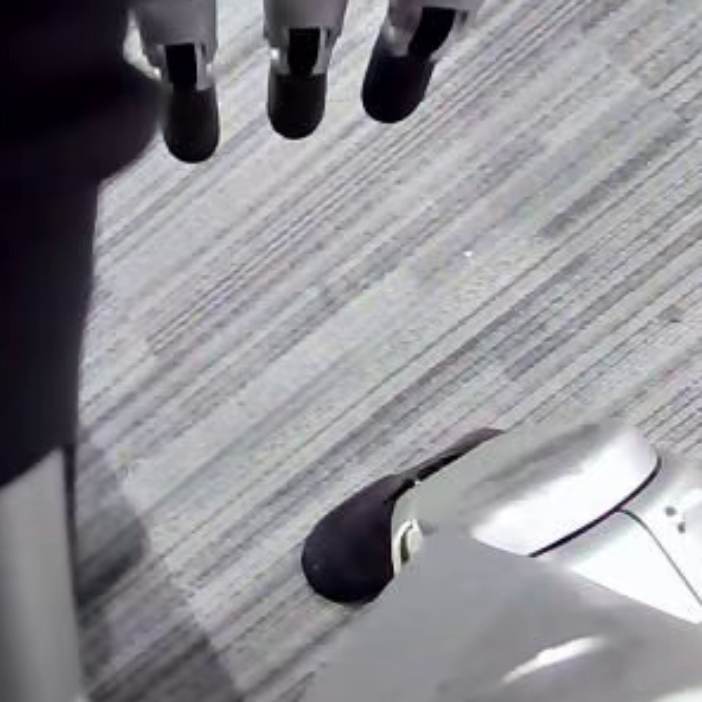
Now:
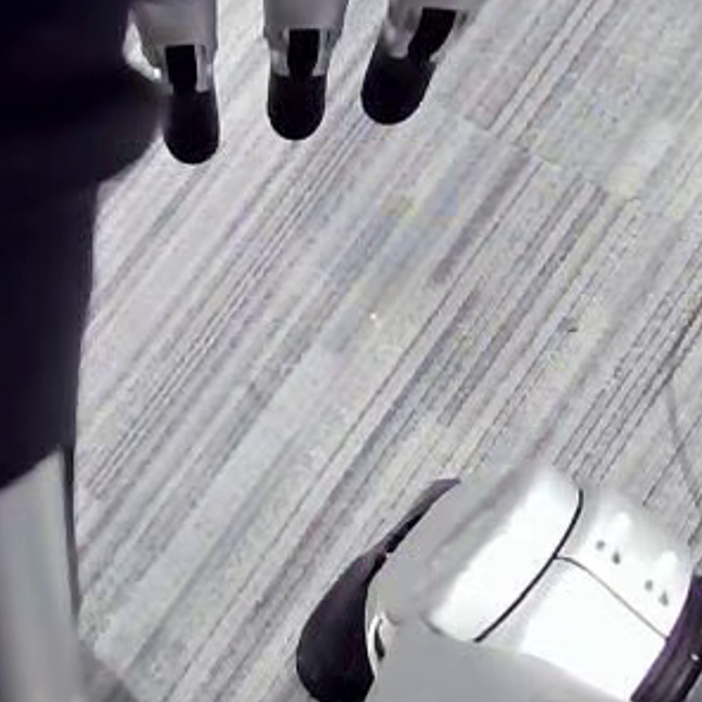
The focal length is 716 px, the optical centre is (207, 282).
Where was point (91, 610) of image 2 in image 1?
[123, 452]
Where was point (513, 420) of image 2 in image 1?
[583, 392]
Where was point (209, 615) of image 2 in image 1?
[231, 487]
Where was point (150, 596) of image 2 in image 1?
[181, 456]
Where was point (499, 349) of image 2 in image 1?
[590, 319]
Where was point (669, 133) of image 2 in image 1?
out of view
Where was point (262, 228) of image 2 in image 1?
[380, 138]
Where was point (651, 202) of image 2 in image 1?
out of view
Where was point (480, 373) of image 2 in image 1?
[562, 337]
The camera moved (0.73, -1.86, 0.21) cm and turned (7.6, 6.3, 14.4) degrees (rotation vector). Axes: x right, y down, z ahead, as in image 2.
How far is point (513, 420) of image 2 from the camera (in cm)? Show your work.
Same point in image 1: (583, 392)
Lens distortion: small
Corrected for the turn = (583, 392) rotated by (-7.6, -6.3, -14.4) degrees = (521, 397)
Disparity in y = 397 - 420 = -23 px
Pixels from centre = 397 - 282 = 115 px
Depth = (focal length × move down - pixels from centre × move ahead) / disparity = (716 × (-1.86) - 115 × 0.21) / (-23) = (-1331.76 - 24.15) / (-23) = -1355.91 / (-23) = 59.0 cm
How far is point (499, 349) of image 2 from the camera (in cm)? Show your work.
Same point in image 1: (590, 319)
Lens distortion: small
Corrected for the turn = (590, 319) rotated by (-7.6, -6.3, -14.4) degrees = (506, 327)
Disparity in y = 327 - 349 = -22 px
Pixels from centre = 327 - 282 = 45 px
Depth = (focal length × move down - pixels from centre × move ahead) / disparity = (716 × (-1.86) - 45 × 0.21) / (-22) = (-1331.76 - 9.45) / (-22) = -1341.21 / (-22) = 61.0 cm
